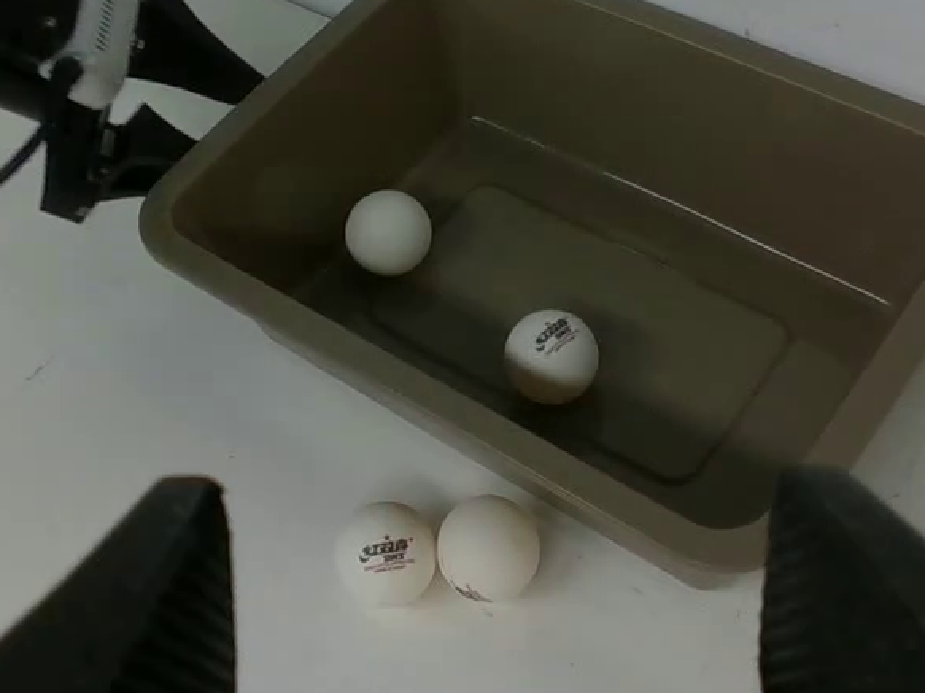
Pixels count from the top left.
1. Which of the white table tennis ball seen at (385, 221) or the taupe bin seen at (681, 189) would throw a shadow covering more area if both stood equally far from a single light?
The taupe bin
2. With the white table tennis ball seen at (385, 221) in the right hand and the taupe bin seen at (681, 189) in the left, each pinched across its width, which hand has the smaller gap between its fingers, right arm or left arm?
Right arm
